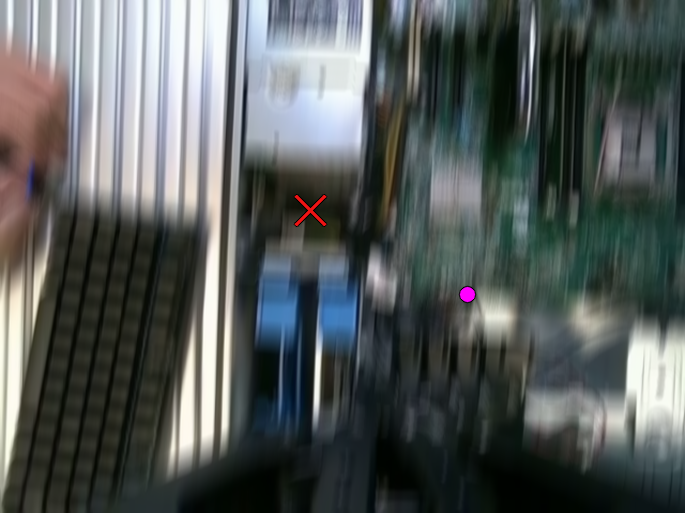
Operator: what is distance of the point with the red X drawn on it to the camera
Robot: 0.348 metres.
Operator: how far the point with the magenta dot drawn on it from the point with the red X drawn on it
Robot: 0.156 metres.
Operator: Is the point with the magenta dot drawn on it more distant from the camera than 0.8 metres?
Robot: Nope.
